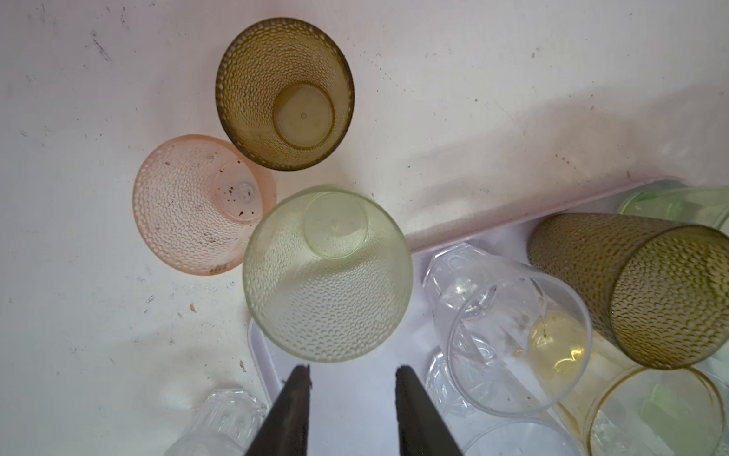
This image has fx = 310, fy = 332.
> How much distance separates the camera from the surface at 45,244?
Looks like 241 millimeters.
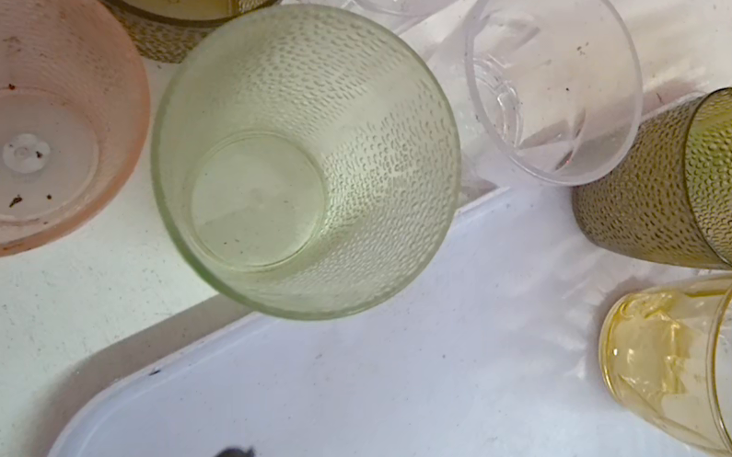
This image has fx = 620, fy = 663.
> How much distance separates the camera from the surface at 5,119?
Looks like 255 millimeters.
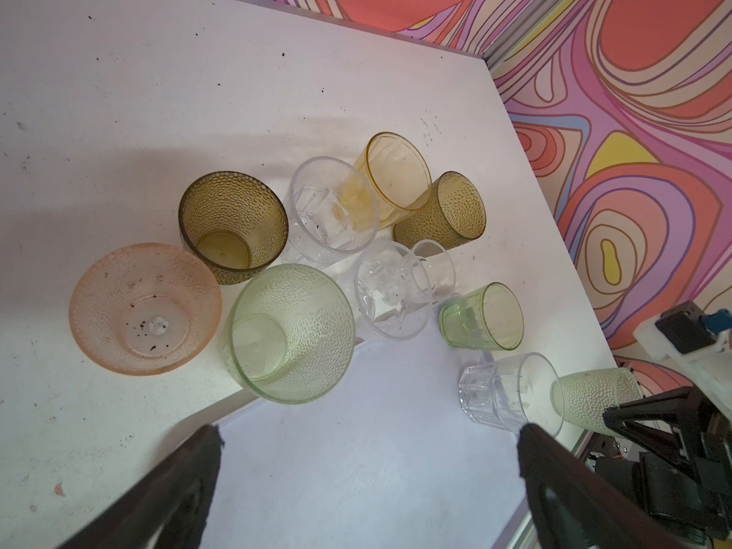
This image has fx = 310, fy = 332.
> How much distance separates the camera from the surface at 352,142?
Looks like 409 millimeters.
